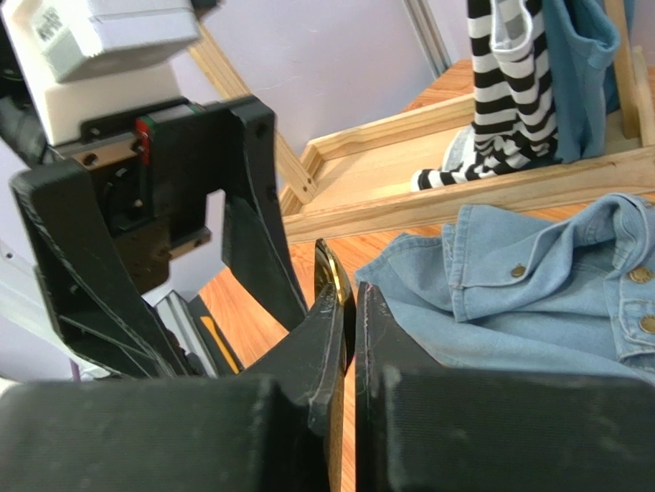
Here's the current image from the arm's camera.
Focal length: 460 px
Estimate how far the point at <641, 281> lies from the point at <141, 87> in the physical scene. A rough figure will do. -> As the crow flies, the point at <141, 87> to the point at <641, 281> is 43 cm.
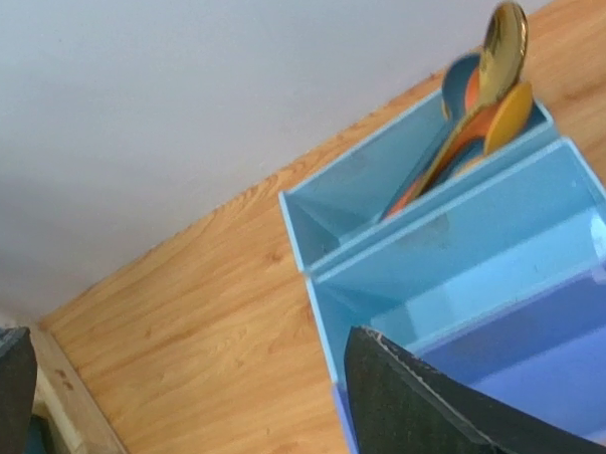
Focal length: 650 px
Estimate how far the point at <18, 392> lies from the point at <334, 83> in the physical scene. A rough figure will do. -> As the crow flies, the point at <334, 83> to the point at <18, 392> is 45 cm.
